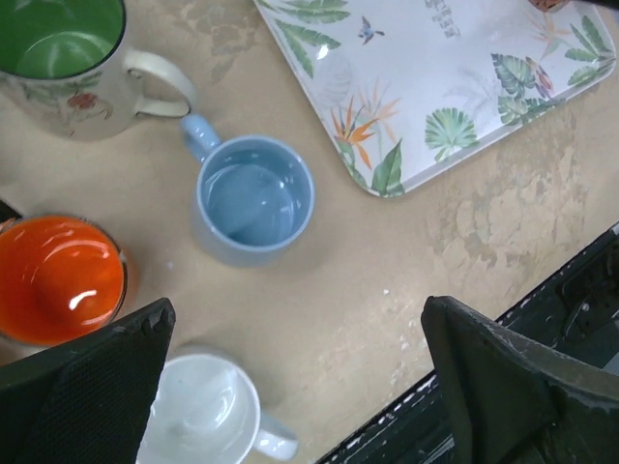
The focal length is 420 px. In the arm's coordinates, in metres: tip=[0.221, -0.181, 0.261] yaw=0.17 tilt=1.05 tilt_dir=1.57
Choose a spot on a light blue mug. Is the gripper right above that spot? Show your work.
Light blue mug: pixel (252, 203)
Where the gripper would land: (239, 311)
Error right in the picture ≈ 0.007 m
Error up in the picture ≈ 0.101 m
Picture right, in the arm's axes = (cos(yaw), sin(yaw)) = (cos(0.17), sin(0.17)) = (0.986, 0.169)
Picture up, in the arm's axes = (-sin(yaw), cos(yaw)) = (-0.169, 0.986)
Move = error right * picture right + error up * picture up = 0.007 * (0.986, 0.169) + 0.101 * (-0.169, 0.986) = (-0.010, 0.101) m
Goal = tip + move = (0.221, -0.181) + (-0.010, 0.101) = (0.211, -0.080) m
Length of the move = sqrt((-0.010)^2 + 0.101^2) = 0.101 m
Lined up (within 0.02 m)? 0.101 >= 0.02, so no
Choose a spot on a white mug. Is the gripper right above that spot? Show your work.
White mug: pixel (207, 424)
Where the gripper would land: (239, 311)
Error right in the picture ≈ -0.022 m
Error up in the picture ≈ -0.096 m
Picture right, in the arm's axes = (cos(yaw), sin(yaw)) = (cos(0.17), sin(0.17)) = (0.986, 0.169)
Picture up, in the arm's axes = (-sin(yaw), cos(yaw)) = (-0.169, 0.986)
Move = error right * picture right + error up * picture up = -0.022 * (0.986, 0.169) + (-0.096) * (-0.169, 0.986) = (-0.005, -0.098) m
Goal = tip + move = (0.221, -0.181) + (-0.005, -0.098) = (0.216, -0.279) m
Length of the move = sqrt((-0.005)^2 + (-0.098)^2) = 0.098 m
Lined up (within 0.02 m)? 0.098 >= 0.02, so no
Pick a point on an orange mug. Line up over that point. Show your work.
Orange mug: pixel (50, 280)
Where the gripper would land: (239, 311)
Error right in the picture ≈ -0.151 m
Error up in the picture ≈ 0.023 m
Picture right, in the arm's axes = (cos(yaw), sin(yaw)) = (cos(0.17), sin(0.17)) = (0.986, 0.169)
Picture up, in the arm's axes = (-sin(yaw), cos(yaw)) = (-0.169, 0.986)
Move = error right * picture right + error up * picture up = -0.151 * (0.986, 0.169) + 0.023 * (-0.169, 0.986) = (-0.153, -0.003) m
Goal = tip + move = (0.221, -0.181) + (-0.153, -0.003) = (0.068, -0.184) m
Length of the move = sqrt((-0.153)^2 + (-0.003)^2) = 0.153 m
Lined up before the move (within 0.02 m)? 0.153 >= 0.02, so no
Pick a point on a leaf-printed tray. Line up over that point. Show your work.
Leaf-printed tray: pixel (429, 74)
Where the gripper would land: (239, 311)
Error right in the picture ≈ 0.201 m
Error up in the picture ≈ 0.270 m
Picture right, in the arm's axes = (cos(yaw), sin(yaw)) = (cos(0.17), sin(0.17)) = (0.986, 0.169)
Picture up, in the arm's axes = (-sin(yaw), cos(yaw)) = (-0.169, 0.986)
Move = error right * picture right + error up * picture up = 0.201 * (0.986, 0.169) + 0.270 * (-0.169, 0.986) = (0.153, 0.300) m
Goal = tip + move = (0.221, -0.181) + (0.153, 0.300) = (0.374, 0.119) m
Length of the move = sqrt(0.153^2 + 0.300^2) = 0.337 m
Lined up before the move (within 0.02 m)? 0.337 >= 0.02, so no
